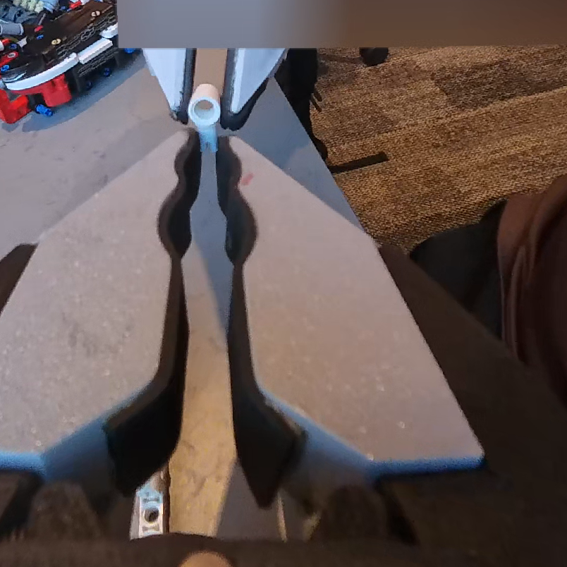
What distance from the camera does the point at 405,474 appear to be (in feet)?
0.23

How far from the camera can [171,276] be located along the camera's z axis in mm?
91

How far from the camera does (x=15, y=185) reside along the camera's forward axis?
0.28 meters

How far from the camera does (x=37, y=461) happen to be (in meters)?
0.07

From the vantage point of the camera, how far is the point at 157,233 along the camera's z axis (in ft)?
0.31

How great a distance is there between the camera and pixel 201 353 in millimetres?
226

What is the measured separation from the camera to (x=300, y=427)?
72 mm

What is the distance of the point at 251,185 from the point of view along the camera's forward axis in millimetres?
109
